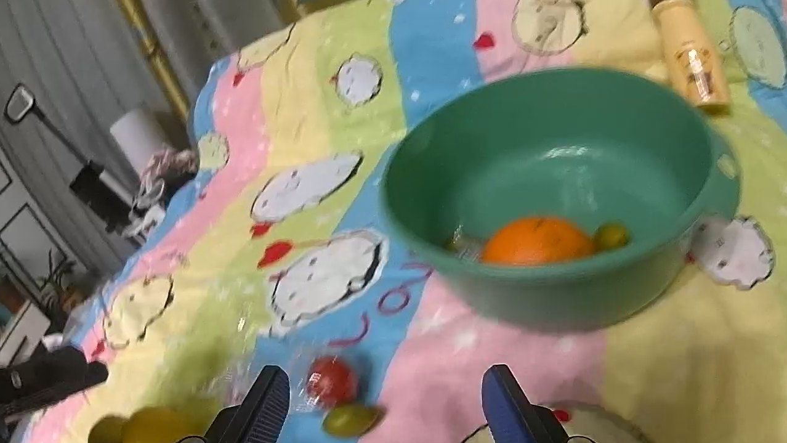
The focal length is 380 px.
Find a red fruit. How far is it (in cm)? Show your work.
Location: (333, 381)
Opposite edges: (306, 382), (358, 382)
Size in the image = 358 − 306 = 52 px
Physical size ≈ 2.9 cm
Depth = focal length × physical size ÷ size in the image = 380 × 2.9 ÷ 52 = 21.2 cm
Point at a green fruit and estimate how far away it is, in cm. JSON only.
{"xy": [350, 421], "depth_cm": 19.0}
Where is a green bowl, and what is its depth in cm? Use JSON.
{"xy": [593, 148], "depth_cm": 25.8}
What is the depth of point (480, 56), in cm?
40.1
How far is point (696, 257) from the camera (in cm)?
17.4
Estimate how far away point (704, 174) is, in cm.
14.3
